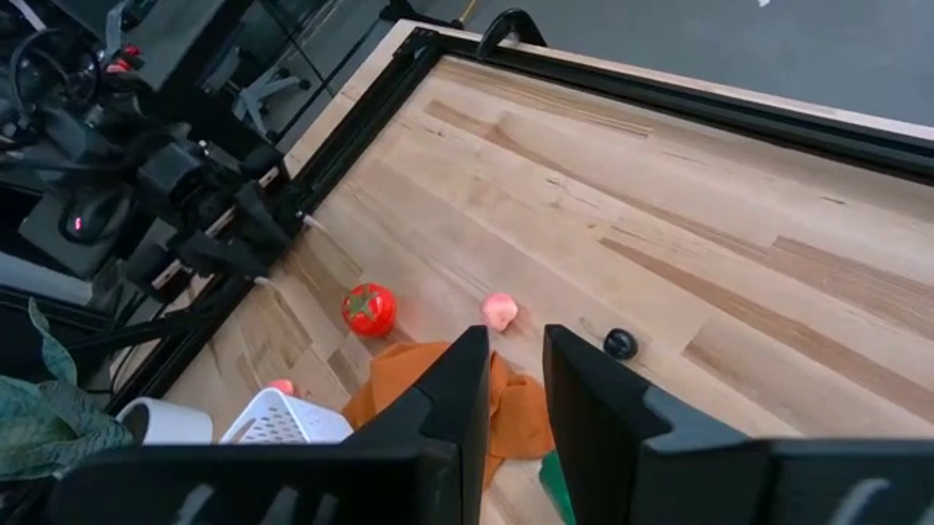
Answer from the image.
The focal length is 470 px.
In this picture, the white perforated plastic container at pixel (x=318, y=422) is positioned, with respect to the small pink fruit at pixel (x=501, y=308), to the left.
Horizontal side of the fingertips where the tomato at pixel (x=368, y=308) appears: left
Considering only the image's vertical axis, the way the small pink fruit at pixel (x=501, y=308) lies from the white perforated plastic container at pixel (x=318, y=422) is up.
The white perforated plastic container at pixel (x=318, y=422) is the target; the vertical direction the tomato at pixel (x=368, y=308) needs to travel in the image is down.
